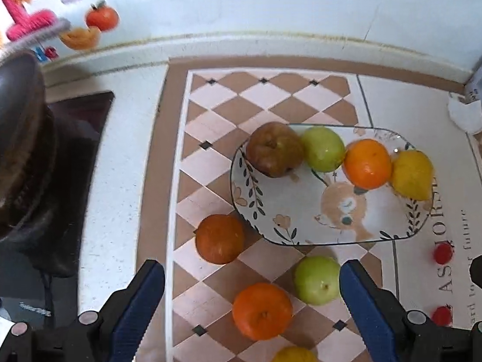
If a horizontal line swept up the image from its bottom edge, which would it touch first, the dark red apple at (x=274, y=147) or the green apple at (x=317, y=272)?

the green apple

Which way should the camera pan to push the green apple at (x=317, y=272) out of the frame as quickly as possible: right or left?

left

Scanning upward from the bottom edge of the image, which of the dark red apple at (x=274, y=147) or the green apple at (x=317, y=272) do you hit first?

the green apple

